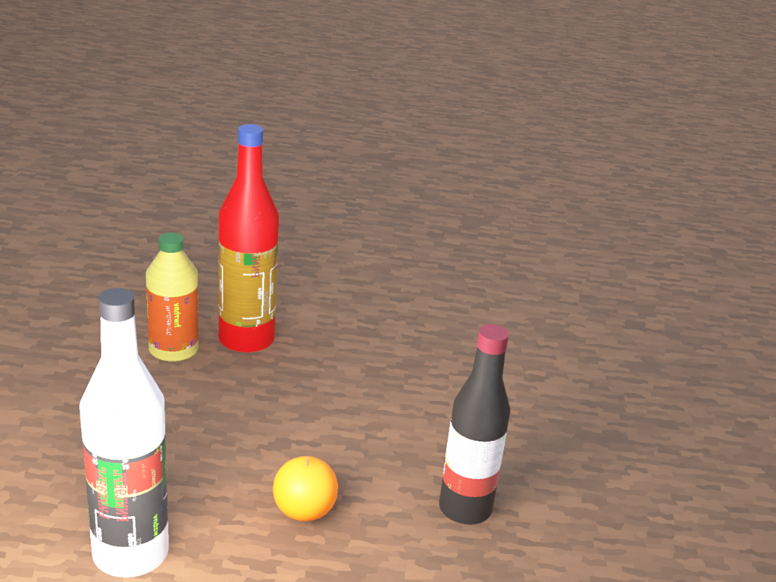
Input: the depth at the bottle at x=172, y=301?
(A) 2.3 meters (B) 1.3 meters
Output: B
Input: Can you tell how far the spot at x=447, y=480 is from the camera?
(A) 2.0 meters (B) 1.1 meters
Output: B
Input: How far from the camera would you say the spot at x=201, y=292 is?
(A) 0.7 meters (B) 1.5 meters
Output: B
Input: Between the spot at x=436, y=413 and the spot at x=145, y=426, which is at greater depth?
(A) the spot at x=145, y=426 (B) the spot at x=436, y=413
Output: B
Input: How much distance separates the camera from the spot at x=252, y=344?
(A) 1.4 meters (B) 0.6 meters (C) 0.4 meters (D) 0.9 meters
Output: A
